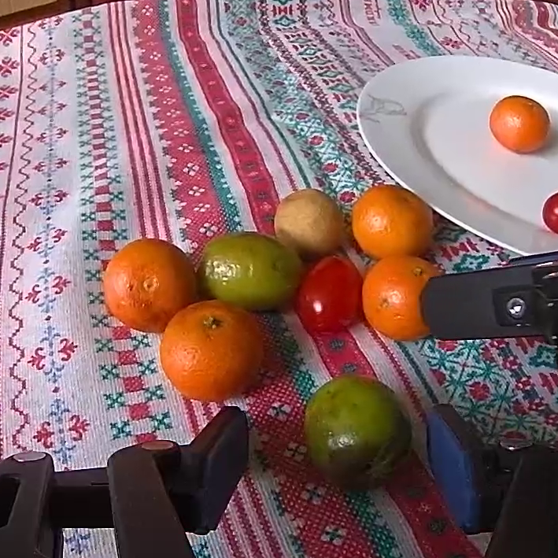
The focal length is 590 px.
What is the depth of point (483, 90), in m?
0.344
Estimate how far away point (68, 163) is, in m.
0.258
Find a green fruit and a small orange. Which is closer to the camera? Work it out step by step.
Green fruit: pixel (356, 429), depth ≈ 14.8 cm
Small orange: pixel (396, 279), depth ≈ 19.4 cm
Comparison: 14.8 < 19.4
Closer to the camera: green fruit
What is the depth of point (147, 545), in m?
0.068
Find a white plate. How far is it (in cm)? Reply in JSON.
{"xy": [426, 109], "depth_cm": 31.4}
